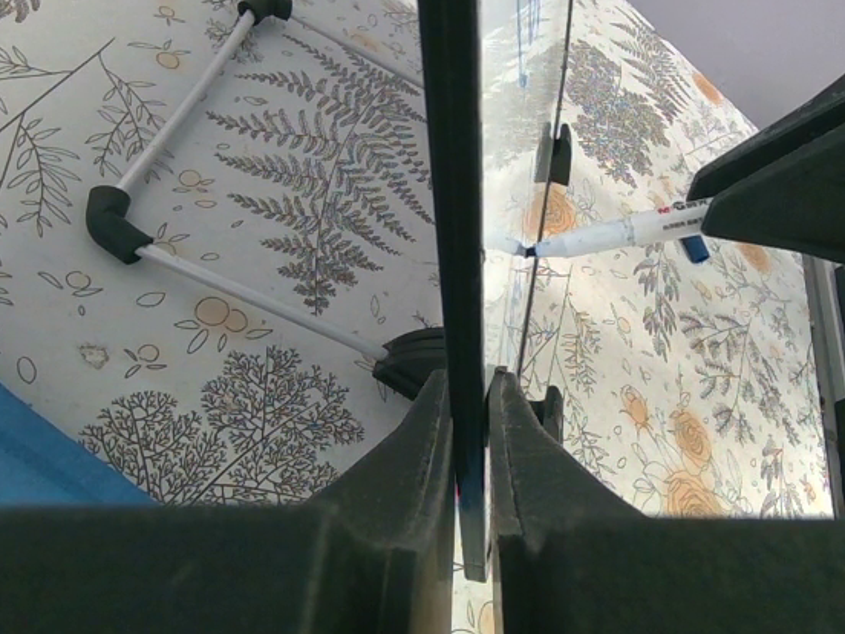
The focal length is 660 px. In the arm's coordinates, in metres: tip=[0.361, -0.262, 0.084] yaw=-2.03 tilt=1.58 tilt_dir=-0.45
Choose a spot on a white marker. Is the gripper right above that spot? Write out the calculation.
White marker: at (668, 224)
Where the gripper would land: (331, 503)
Gap right in the image ≈ 0.054 m
Gap up in the image ≈ 0.066 m
Image right, in the arm's axes = (cos(yaw), sin(yaw)) = (cos(-2.03), sin(-2.03)) = (-0.443, -0.896)
Image up, in the arm's axes = (-sin(yaw), cos(yaw)) = (0.896, -0.443)
Move = gap right × image right + gap up × image up = 0.054 × (-0.443, -0.896) + 0.066 × (0.896, -0.443) = (0.035, -0.078) m
Goal = tip + move = (0.361, -0.262) + (0.035, -0.078) = (0.396, -0.340) m
Distance to move = √(0.035² + (-0.078)²) = 0.085 m
Lined up (within 0.02 m)? 0.085 ≥ 0.02, so no
